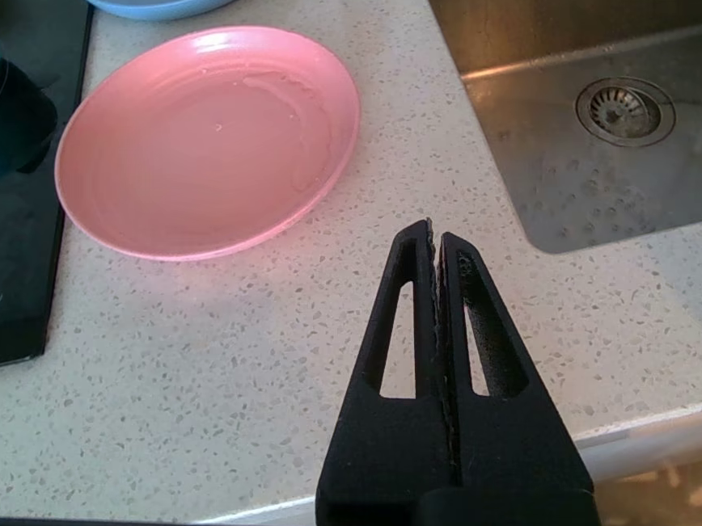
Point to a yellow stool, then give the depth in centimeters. yellow stool not visible
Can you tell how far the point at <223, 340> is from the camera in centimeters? 30.6 centimetres
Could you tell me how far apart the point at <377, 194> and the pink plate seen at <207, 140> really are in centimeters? 13.2 centimetres
